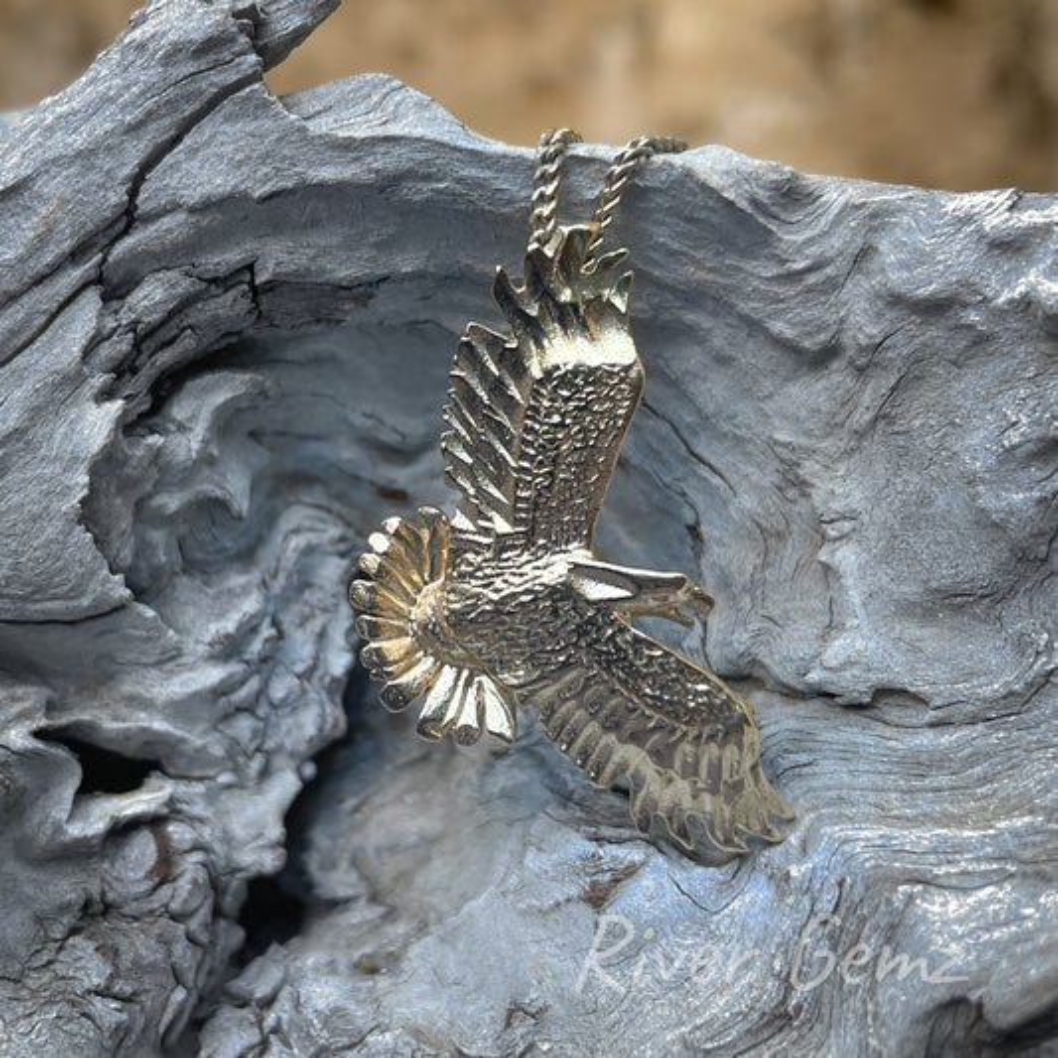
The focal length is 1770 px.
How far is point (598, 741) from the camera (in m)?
0.119
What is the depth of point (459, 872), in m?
0.123
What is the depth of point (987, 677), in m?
0.111
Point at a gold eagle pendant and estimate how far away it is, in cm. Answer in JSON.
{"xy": [546, 576], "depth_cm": 11.8}
